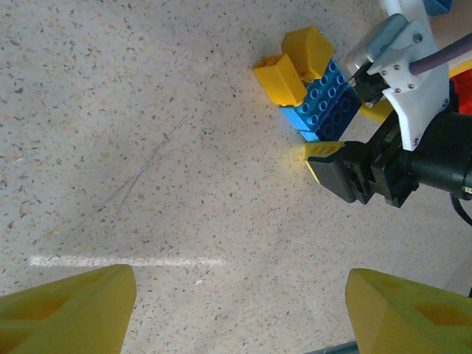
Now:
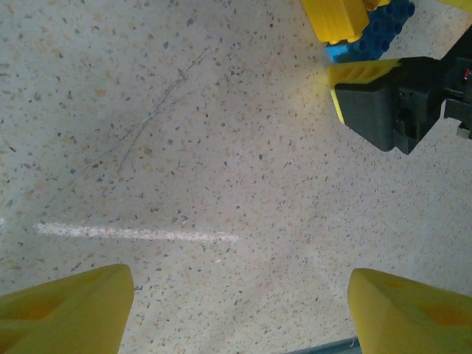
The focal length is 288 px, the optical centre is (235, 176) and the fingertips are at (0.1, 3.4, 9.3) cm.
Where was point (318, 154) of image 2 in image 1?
[279, 189]
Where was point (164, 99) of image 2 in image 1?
[153, 156]
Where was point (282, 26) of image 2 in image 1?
[242, 96]
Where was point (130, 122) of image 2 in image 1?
[127, 175]
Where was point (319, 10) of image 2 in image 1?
[270, 83]
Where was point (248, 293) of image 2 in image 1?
[226, 309]
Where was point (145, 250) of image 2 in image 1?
[138, 275]
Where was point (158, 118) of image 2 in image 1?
[148, 170]
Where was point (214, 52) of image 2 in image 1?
[191, 119]
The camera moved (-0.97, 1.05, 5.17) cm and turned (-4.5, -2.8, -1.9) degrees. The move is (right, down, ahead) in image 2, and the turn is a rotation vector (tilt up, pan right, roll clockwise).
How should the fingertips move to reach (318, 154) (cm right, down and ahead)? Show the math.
Same point in image 1: (279, 189)
Lens distortion: small
With the camera's turn undone = (279, 189) rotated by (4.5, 2.8, 1.9) degrees = (293, 168)
Shift in x = 293 - 318 = -25 px
Pixels from centre = 293 - 235 = 58 px
Depth = (focal length · move right - pixels from centre · move ahead) / shift = (288 · (-0.97) - 58 · 5.17) / (-25) = (-279.36 - 299.86) / (-25) = -579.22 / (-25) = 23.2 cm
Right of the camera = (x - centre x) · depth / focal length = (318 - 235) · 23.2 / 288 = 6.7 cm
Down from the camera = (y - centre y) · depth / focal length = (154 - 176) · 23.2 / 288 = -1.8 cm
Offset = (right, down, depth) - fingertips = (6.7, -1.8, 23.2) - (0.1, 3.4, 9.3) = (6.6, -5.2, 13.9) cm
Between the fingers? no
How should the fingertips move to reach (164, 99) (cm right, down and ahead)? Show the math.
Same point in image 1: (153, 156)
Lens distortion: small
With the camera's turn undone = (153, 156) rotated by (4.5, 2.8, 1.9) degrees = (168, 131)
Shift in y = 131 - 99 = 32 px
Pixels from centre = 131 - 176 = -45 px
Depth = (focal length · move down - pixels from centre · move ahead) / shift = (288 · 1.05 - (-45) · 5.17) / 32 = (302.4 - (-232.65)) / 32 = 535.05 / 32 = 16.7 cm
Right of the camera = (x - centre x) · depth / focal length = (164 - 235) · 16.7 / 288 = -4.1 cm
Down from the camera = (y - centre y) · depth / focal length = (99 - 176) · 16.7 / 288 = -4.5 cm
Offset = (right, down, depth) - fingertips = (-4.1, -4.5, 16.7) - (0.1, 3.4, 9.3) = (-4.2, -7.9, 7.4) cm
Between the fingers? no
